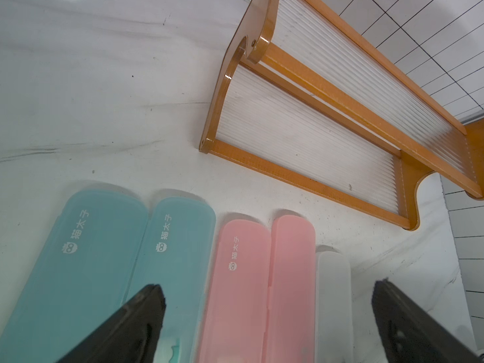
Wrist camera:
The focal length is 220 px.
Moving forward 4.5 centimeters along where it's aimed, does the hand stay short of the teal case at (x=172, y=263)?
yes
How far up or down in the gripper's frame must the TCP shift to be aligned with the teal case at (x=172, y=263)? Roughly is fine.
Go 11 centimeters down.
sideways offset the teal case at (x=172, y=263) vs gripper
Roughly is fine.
9 centimeters left, roughly.
